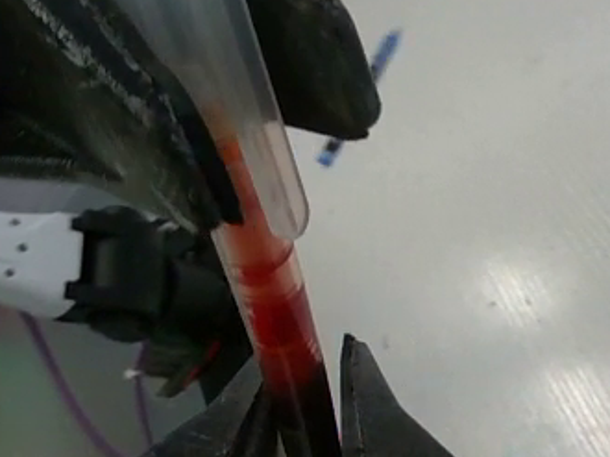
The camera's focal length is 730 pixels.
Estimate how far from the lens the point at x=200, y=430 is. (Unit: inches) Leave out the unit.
3.8
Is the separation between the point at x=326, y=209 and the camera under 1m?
Yes
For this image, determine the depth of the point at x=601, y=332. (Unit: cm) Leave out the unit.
40.1
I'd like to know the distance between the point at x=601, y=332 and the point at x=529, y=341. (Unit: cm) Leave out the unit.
4.4
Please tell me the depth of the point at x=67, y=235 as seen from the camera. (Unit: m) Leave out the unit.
0.492
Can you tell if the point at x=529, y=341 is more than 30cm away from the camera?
Yes
